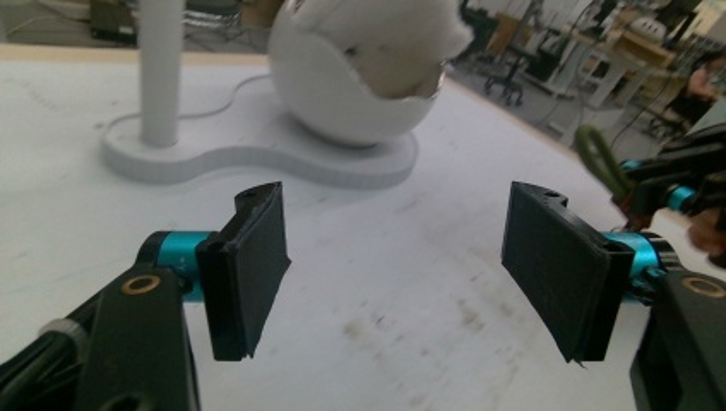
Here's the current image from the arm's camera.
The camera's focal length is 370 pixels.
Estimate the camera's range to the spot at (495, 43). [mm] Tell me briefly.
Looks like 3890 millimeters.
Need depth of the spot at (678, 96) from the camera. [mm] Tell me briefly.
The depth is 4435 millimeters.
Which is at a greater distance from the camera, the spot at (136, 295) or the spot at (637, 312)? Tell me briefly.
The spot at (637, 312) is more distant.
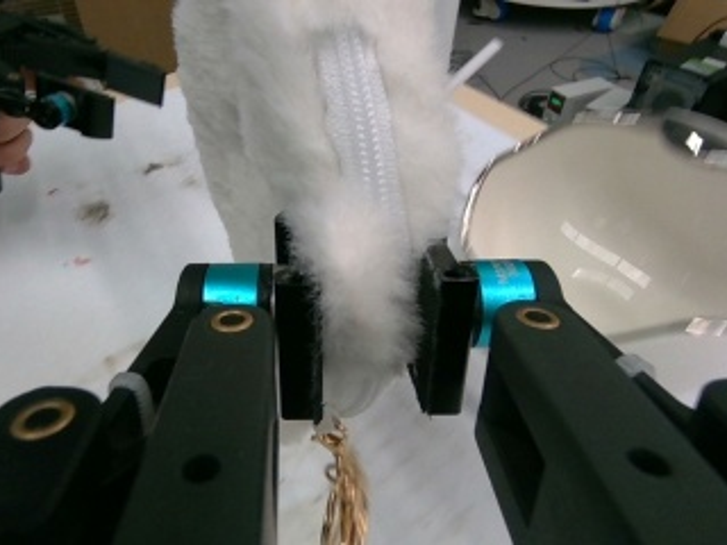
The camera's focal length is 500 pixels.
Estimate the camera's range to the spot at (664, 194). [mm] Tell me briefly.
Looks like 219 millimeters.
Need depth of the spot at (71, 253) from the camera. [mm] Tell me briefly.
The depth is 315 millimeters.
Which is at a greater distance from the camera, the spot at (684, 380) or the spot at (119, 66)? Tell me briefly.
The spot at (119, 66) is more distant.
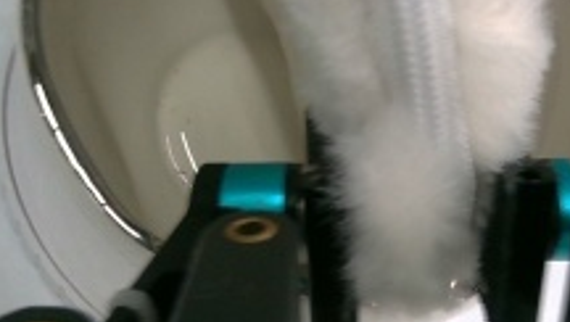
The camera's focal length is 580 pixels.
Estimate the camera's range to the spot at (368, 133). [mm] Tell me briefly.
Looks like 96 millimeters.
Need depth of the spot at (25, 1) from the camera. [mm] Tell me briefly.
The depth is 116 millimeters.
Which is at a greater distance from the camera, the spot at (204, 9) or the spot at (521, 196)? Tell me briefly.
The spot at (204, 9) is more distant.
